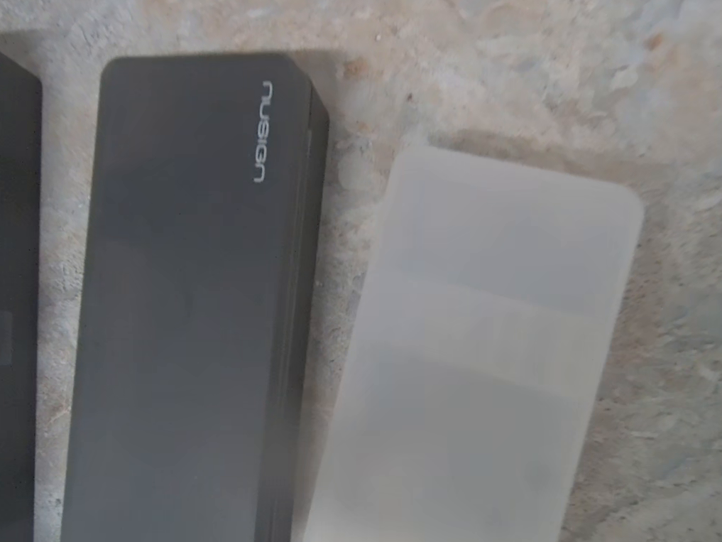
deeper object, the surface at (324, 378) vs the surface at (483, 216) ... The surface at (324, 378)
the surface at (324, 378) → the matte black flat pencil case @ (184, 366) length ... 1.7 inches
lens-to-matte black flat pencil case @ (184, 366) distance ... 6.0 inches
the surface at (232, 456) camera range ... 5.7 inches
depth at the surface at (342, 473) ... 5.6 inches
the surface at (184, 539) distance from lens ... 5.8 inches
the surface at (236, 506) distance to camera ... 5.7 inches
